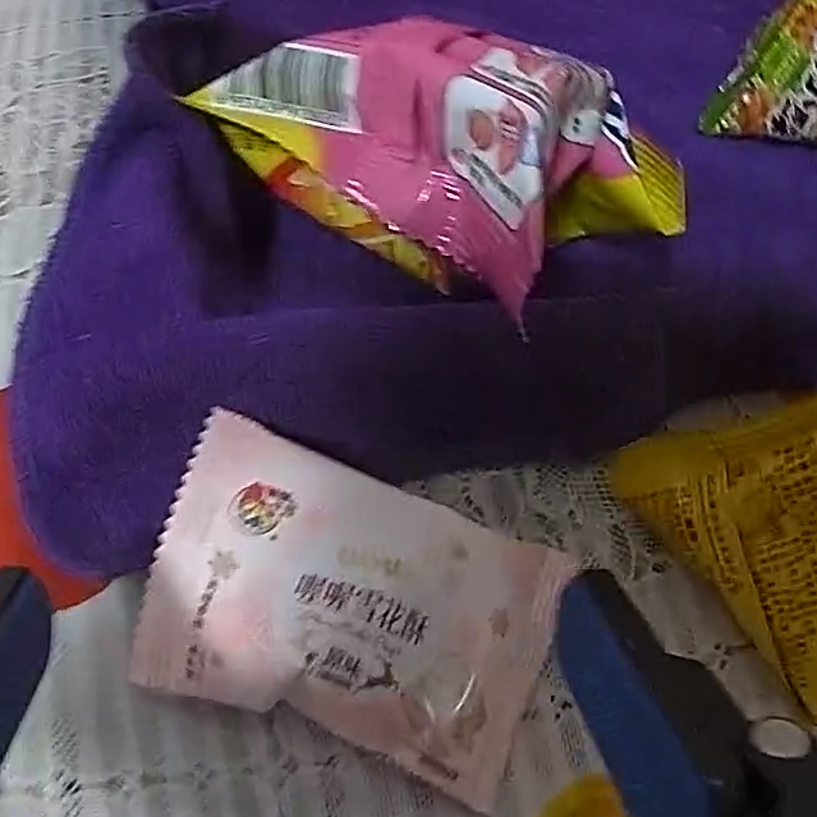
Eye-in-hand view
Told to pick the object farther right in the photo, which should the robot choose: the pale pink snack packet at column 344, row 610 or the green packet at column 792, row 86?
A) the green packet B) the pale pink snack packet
A) the green packet
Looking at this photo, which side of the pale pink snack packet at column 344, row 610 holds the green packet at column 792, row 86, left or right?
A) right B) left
A) right
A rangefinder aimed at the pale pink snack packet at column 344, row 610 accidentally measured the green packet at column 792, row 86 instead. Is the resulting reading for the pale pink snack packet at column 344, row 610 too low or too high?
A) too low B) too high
B) too high
